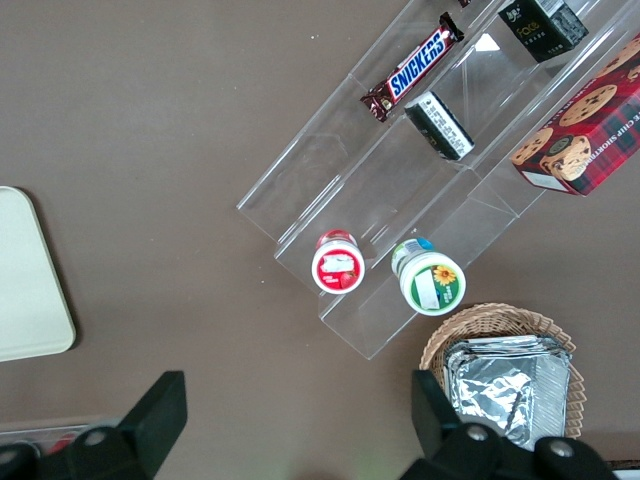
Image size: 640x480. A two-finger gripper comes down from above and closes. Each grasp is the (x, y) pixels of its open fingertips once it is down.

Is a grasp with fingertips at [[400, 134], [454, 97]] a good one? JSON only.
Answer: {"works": true}

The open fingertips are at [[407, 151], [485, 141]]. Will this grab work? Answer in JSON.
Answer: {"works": true}

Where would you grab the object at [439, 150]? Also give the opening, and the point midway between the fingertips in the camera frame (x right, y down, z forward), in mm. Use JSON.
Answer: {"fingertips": [[416, 144], [454, 111]], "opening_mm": 52, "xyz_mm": [121, -123, 418]}

